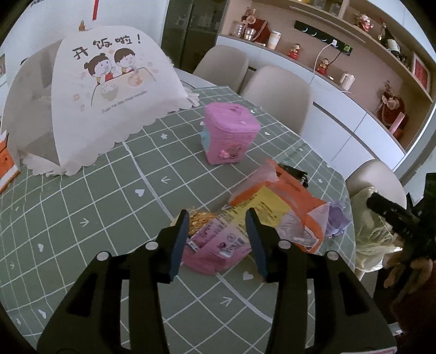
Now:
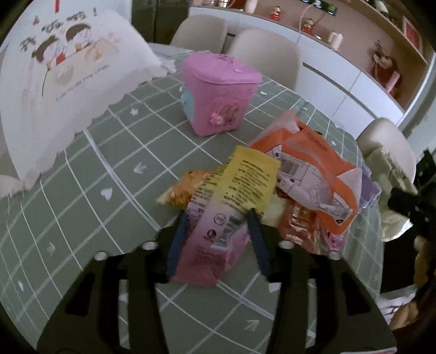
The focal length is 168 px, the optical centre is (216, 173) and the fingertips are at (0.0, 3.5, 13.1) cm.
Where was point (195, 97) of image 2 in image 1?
[210, 136]
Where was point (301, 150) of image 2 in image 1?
[278, 193]
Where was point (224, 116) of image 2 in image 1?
[230, 152]
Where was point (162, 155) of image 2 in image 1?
[182, 173]
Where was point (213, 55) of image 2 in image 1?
[229, 102]
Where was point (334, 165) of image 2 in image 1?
[305, 204]
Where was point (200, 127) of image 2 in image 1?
[212, 158]
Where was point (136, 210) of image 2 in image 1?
[160, 207]
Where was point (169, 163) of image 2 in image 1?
[187, 179]
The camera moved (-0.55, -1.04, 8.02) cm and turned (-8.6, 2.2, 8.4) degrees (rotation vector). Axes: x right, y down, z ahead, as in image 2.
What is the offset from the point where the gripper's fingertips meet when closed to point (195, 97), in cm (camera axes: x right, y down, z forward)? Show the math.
Match in image 1: (210, 136)
Lens distortion: too large to triangulate
Depth ≈ 16.8 cm
Right of the camera ≈ -2.3 cm
Down from the camera ≈ -8.2 cm
From the fingertips = (right, down, depth) − fingertips = (-2.3, -8.2, 16.8) − (0.0, 3.5, 13.1) = (-2.3, -11.7, 3.7) cm
Between the fingers? no
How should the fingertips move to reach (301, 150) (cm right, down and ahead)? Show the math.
Match in image 1: (278, 193)
Lens distortion: too large to triangulate
Depth ≈ 15.9 cm
Right of the camera ≈ 8.9 cm
Down from the camera ≈ -2.4 cm
From the fingertips = (right, down, depth) − fingertips = (8.9, -2.4, 15.9) − (0.0, 3.5, 13.1) = (8.9, -5.9, 2.8) cm
Between the fingers? no
